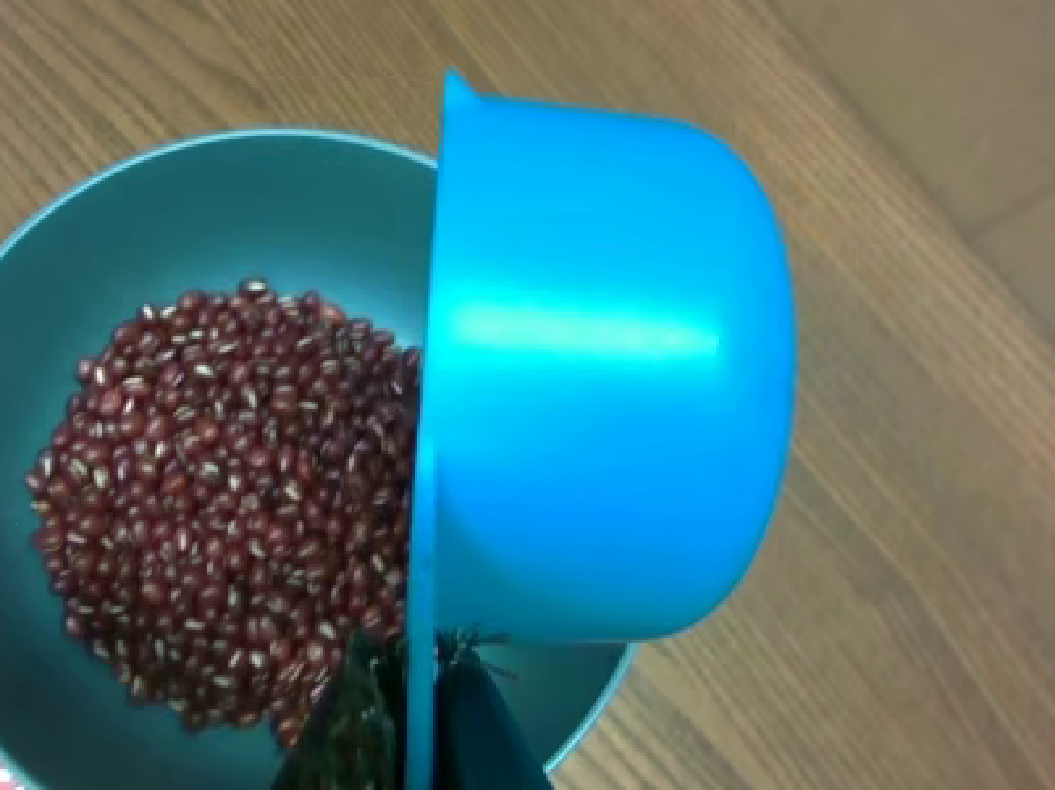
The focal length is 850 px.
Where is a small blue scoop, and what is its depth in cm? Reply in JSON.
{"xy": [610, 303], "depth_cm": 9.8}
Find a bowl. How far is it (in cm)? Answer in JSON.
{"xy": [289, 206], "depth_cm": 23.2}
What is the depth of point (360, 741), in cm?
6.8
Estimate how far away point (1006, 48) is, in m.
0.352
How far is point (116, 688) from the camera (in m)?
0.210
